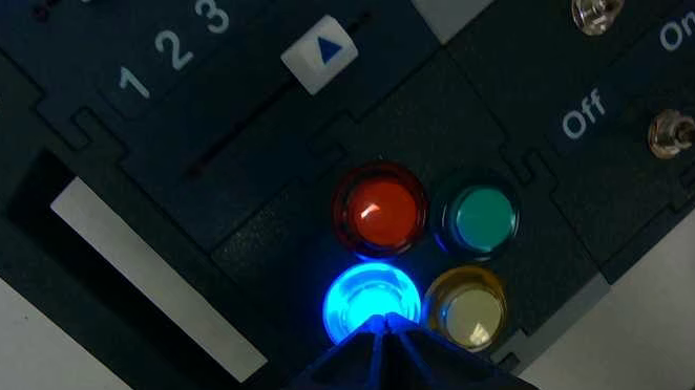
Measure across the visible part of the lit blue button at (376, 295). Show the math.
Physical size ≈ 3.1 cm
Edges: (322, 310), (414, 285)
Size in pixels = √((414 - 322)² + (310 - 285)²) = 95 px
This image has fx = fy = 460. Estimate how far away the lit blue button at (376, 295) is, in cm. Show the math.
Distance from the camera = focal length × physical size / size in pixels = 460 × 3.1 / 95 = 15.0 cm
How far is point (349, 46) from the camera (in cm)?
12.6
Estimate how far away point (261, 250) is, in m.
0.142
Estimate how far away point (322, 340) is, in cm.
15.1
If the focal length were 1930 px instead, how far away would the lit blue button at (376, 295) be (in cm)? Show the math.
Distance from the camera = focal length × physical size / size in pixels = 1930 × 3.1 / 95 = 63.0 cm
